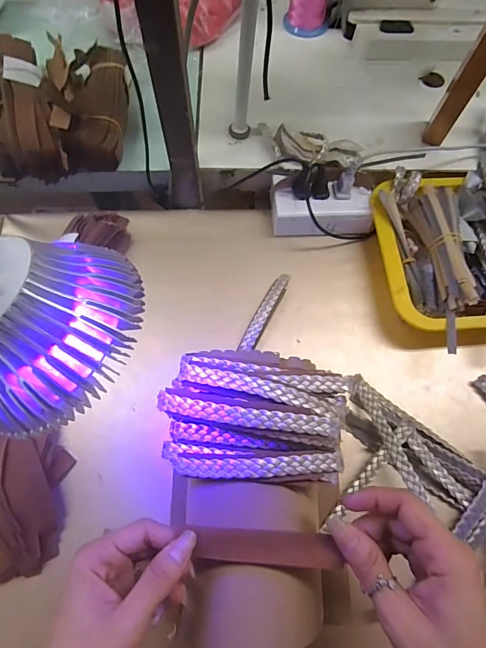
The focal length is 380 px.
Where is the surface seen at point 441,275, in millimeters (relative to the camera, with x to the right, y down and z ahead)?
(216, -53, 417)

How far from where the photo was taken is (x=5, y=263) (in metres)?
0.136

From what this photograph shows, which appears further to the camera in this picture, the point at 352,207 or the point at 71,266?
the point at 352,207

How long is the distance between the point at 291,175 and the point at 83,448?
383mm

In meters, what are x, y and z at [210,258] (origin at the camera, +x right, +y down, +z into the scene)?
(-0.040, -0.080, 0.470)

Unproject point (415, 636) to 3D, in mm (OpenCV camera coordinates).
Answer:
(94, 171, 210)

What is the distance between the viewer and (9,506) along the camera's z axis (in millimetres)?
343

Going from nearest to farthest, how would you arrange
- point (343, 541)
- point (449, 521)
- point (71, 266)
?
point (71, 266) < point (343, 541) < point (449, 521)

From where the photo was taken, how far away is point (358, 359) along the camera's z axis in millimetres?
425

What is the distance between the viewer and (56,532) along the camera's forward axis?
1.165 feet

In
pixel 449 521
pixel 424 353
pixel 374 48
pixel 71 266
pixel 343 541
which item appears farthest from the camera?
pixel 374 48

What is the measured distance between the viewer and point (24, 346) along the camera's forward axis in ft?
0.452

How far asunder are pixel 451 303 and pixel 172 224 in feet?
1.103

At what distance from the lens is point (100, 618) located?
0.717 ft

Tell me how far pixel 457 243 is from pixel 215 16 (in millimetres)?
466

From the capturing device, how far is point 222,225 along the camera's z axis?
488 millimetres

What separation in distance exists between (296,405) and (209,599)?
5.52 inches

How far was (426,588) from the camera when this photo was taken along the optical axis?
0.221 m

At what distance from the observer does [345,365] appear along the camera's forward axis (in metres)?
0.421

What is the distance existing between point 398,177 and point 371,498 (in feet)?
1.217

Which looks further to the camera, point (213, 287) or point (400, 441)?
point (213, 287)

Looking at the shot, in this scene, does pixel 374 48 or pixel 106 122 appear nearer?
pixel 106 122

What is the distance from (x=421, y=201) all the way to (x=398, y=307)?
0.460ft
